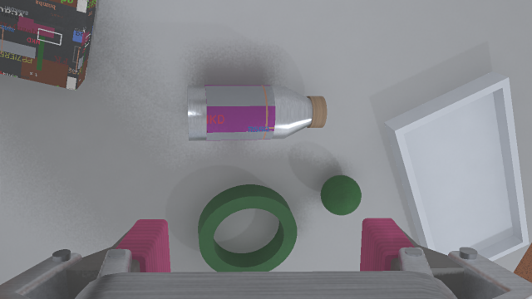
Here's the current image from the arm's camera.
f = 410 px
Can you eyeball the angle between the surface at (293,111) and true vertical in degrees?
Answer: 58
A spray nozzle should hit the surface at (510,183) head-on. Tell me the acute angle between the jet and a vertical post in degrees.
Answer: 89
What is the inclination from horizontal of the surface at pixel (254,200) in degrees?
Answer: 2
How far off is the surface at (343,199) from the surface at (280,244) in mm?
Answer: 89
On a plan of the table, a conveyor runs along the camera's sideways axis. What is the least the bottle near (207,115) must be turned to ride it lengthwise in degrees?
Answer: 3
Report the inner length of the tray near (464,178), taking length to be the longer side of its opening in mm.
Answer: 225
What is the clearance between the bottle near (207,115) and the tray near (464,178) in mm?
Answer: 80
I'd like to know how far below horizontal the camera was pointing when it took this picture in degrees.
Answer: 63
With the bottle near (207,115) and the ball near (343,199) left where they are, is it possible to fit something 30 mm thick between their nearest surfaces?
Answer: Yes
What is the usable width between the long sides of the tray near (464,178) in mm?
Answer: 111
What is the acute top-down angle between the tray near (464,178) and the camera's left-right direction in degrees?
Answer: 67
